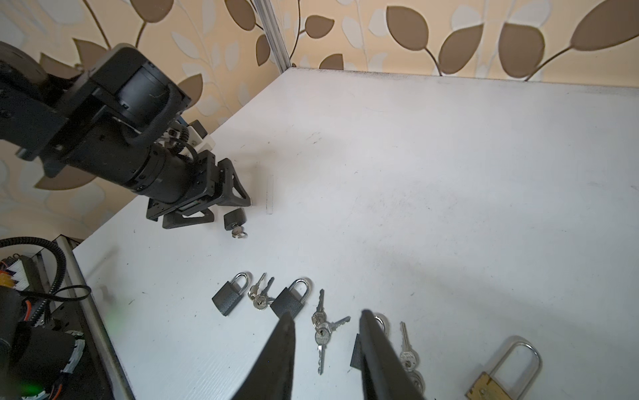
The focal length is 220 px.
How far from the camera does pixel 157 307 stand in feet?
1.061

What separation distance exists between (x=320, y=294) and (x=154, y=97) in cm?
26.5

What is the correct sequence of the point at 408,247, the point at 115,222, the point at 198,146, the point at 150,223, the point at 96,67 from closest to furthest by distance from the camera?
the point at 96,67, the point at 408,247, the point at 198,146, the point at 150,223, the point at 115,222

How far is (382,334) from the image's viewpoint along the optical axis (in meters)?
0.072

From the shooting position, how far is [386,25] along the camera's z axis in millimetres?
525

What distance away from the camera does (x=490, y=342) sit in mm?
213

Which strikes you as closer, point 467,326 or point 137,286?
point 467,326

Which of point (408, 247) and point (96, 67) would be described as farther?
point (408, 247)

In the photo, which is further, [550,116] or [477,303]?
[550,116]

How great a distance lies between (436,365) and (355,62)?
25.83 inches

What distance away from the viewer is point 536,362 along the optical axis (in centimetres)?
19.6

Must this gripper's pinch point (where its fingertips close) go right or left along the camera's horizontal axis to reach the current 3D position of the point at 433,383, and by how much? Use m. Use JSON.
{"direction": "right", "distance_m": 0.098}

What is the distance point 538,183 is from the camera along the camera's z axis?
0.296 metres

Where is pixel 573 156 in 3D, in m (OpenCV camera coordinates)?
(0.337, -0.048, 0.307)

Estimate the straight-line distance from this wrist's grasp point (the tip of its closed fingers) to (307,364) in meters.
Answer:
0.186

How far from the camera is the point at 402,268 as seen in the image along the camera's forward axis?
0.273 meters

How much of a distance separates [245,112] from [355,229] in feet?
1.599

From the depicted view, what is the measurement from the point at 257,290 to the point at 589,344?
13.40 inches

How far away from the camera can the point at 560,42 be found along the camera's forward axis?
15.25 inches

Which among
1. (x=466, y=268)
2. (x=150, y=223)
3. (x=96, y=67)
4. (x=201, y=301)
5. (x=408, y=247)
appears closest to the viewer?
(x=96, y=67)

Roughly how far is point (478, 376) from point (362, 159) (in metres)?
0.302

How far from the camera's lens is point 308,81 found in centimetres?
64.7

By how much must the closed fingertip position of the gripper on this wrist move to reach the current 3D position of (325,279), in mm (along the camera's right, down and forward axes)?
(-2, 52, 193)

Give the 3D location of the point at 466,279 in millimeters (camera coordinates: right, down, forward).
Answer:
(154, 88, 249)

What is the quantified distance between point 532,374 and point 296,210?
0.310 metres

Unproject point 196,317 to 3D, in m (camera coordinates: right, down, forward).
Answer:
(-0.176, 0.154, 0.299)

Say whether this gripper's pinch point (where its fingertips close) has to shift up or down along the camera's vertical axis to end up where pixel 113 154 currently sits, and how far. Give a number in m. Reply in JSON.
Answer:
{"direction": "up", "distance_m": 0.086}
